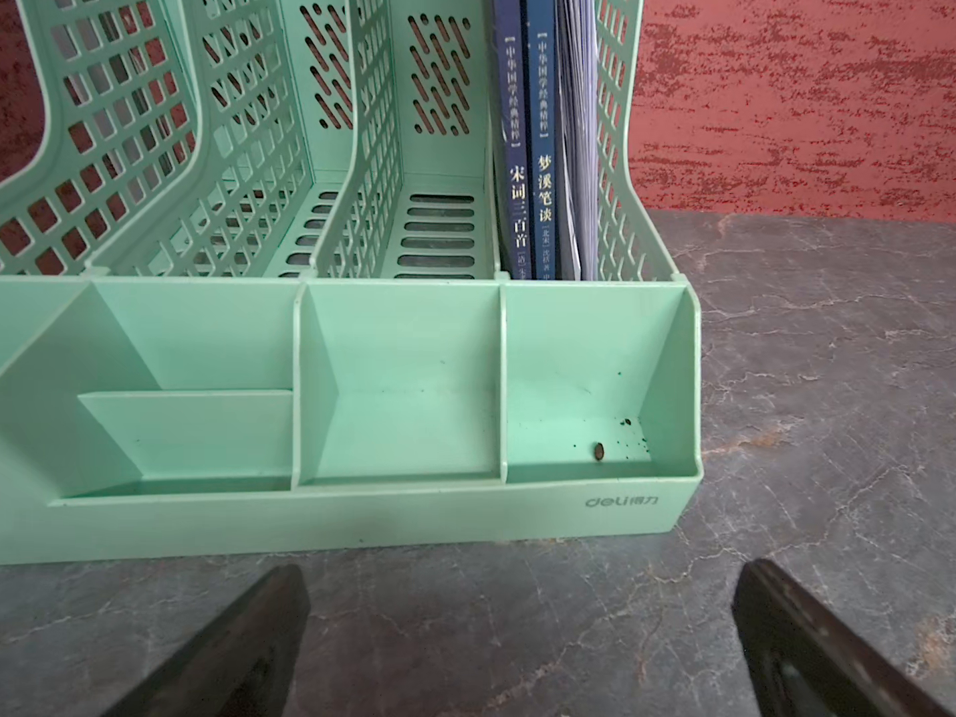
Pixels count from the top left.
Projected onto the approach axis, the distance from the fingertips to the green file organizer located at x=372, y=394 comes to 11.6 centimetres.
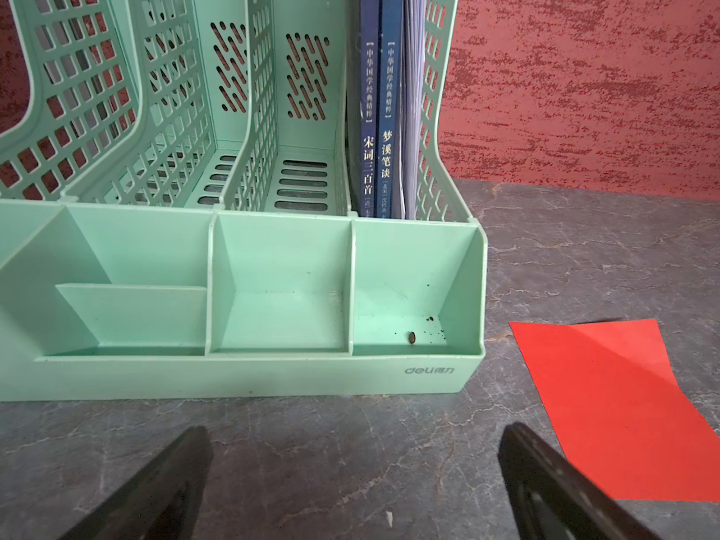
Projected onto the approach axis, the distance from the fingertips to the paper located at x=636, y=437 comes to 7.1 centimetres.
